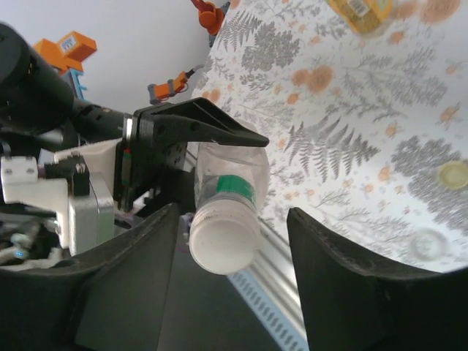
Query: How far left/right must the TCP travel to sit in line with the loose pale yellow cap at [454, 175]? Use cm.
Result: right: 24.5 centimetres
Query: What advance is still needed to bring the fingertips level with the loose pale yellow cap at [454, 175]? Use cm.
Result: 12.5 centimetres
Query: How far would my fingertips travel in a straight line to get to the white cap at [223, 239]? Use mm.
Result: 19 millimetres
